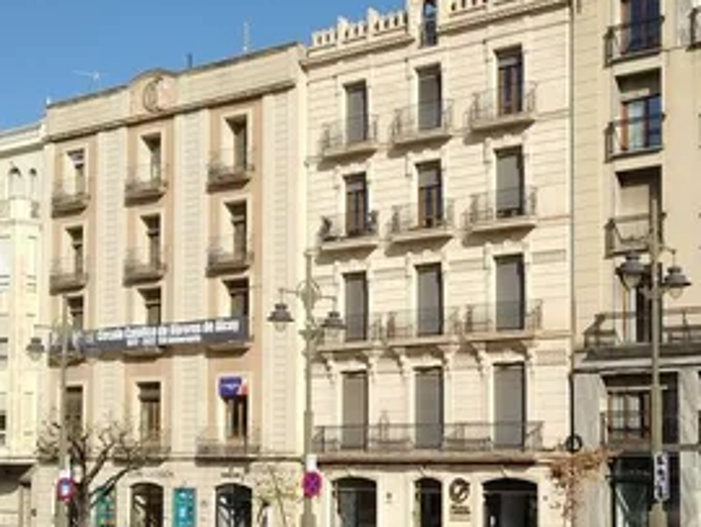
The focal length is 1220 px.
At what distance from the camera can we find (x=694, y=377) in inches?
1266

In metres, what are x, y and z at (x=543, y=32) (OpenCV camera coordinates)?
(5.76, -6.83, 36.71)

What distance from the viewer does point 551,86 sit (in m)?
36.3

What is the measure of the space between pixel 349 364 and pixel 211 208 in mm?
8115

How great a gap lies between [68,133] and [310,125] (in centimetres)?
1143

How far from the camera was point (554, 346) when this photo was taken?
115ft

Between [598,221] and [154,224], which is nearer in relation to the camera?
[598,221]

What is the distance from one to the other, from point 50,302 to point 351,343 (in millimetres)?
14648

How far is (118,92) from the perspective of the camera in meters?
47.7

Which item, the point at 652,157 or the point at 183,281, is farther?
the point at 183,281

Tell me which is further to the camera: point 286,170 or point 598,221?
point 286,170

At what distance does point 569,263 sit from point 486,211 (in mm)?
3291

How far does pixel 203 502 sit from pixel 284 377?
5.43m

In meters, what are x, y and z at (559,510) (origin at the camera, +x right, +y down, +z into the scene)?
(5.84, 6.90, 33.47)

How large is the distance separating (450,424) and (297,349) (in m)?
6.58

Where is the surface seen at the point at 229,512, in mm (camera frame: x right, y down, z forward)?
(-4137, 8544, 41830)

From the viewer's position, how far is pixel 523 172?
3674 centimetres

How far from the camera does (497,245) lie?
36.8 m

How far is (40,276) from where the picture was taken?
49.1 m

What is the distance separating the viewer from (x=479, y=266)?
122ft

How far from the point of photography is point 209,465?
42.2 metres
